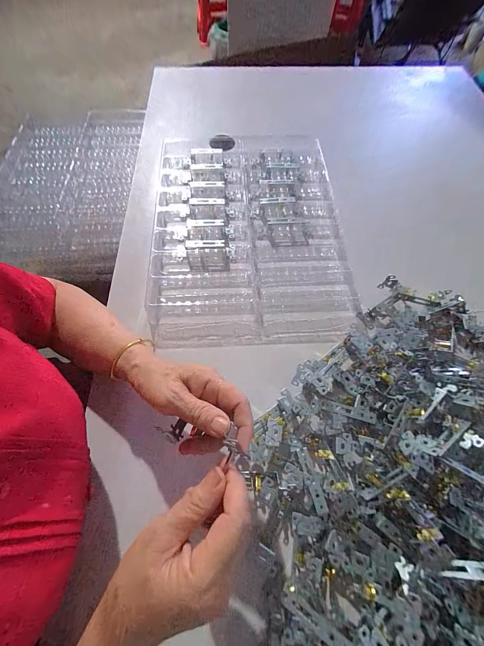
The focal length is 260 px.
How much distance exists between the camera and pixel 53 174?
66.9 cm

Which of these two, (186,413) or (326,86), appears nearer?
(186,413)

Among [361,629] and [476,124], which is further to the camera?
[476,124]

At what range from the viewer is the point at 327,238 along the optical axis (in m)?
0.506

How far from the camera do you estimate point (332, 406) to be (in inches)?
13.49

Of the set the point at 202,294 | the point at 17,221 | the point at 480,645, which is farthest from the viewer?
the point at 17,221

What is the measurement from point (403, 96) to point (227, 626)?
47.87 inches

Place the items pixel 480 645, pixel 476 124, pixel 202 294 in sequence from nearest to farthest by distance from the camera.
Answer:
pixel 480 645 < pixel 202 294 < pixel 476 124

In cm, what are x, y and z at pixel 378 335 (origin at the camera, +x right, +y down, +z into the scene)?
(20.3, 1.9, 39.4)

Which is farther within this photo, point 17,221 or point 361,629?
point 17,221

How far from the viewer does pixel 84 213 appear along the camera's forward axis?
24.12 inches

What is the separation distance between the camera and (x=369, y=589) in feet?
0.850

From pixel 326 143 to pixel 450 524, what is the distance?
42.99 inches

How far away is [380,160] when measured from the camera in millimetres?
954

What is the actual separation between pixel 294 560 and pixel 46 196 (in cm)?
84.6

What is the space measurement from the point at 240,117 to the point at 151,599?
125.9cm

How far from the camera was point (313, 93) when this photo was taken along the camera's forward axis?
892 millimetres

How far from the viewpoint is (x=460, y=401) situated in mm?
314

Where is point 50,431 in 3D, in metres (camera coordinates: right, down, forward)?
(-0.172, 0.098, 0.226)

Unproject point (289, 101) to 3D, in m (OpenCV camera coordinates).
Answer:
(0.157, -0.735, 0.906)

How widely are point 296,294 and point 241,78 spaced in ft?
2.766

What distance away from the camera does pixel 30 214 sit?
0.610m

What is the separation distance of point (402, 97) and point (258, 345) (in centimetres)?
91.4
